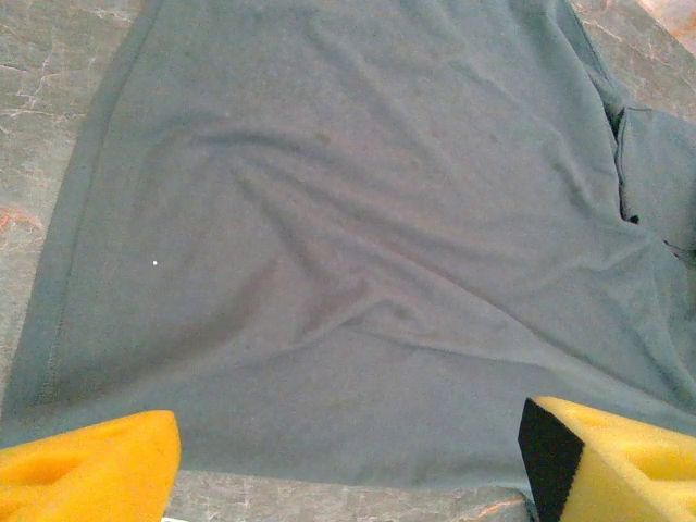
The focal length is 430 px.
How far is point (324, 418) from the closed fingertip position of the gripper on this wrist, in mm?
193

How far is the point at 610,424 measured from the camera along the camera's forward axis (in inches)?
2.96

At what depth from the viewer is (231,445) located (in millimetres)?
249

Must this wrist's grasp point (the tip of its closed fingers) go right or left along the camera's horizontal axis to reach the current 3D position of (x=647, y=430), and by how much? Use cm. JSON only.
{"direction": "right", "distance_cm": 5.1}

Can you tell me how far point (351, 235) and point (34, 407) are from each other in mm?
201

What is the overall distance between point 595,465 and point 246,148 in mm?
245

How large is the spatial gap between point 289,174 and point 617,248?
1.083 ft

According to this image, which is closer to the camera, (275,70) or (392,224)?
(275,70)

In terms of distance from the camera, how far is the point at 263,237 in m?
0.266

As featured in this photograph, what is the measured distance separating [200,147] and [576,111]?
344mm

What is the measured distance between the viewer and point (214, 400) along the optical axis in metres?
0.248

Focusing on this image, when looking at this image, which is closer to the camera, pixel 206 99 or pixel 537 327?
pixel 206 99

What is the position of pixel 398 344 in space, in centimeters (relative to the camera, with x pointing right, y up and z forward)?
(3.9, -5.8, 30.1)

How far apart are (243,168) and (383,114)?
11.2 centimetres

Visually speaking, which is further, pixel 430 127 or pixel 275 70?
pixel 430 127

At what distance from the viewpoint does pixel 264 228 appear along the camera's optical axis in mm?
267

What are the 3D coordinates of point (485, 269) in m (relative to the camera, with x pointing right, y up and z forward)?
(0.113, -0.006, 0.339)

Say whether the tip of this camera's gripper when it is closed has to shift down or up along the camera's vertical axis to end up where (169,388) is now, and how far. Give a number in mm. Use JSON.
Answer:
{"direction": "down", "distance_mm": 36}

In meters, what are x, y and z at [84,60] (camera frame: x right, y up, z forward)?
(-0.141, 0.110, 0.231)

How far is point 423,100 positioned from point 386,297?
0.501 feet

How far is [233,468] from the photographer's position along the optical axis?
249 millimetres

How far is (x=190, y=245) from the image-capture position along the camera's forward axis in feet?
0.814

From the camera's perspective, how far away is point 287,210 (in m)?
0.274

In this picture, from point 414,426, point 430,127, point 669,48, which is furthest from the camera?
point 669,48

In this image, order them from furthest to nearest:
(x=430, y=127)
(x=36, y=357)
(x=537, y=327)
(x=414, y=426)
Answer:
(x=537, y=327)
(x=430, y=127)
(x=414, y=426)
(x=36, y=357)

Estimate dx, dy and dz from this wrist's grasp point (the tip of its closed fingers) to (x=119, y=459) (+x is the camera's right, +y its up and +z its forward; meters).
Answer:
(-0.039, 0.001, -0.022)

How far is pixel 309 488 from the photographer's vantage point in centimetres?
26.7
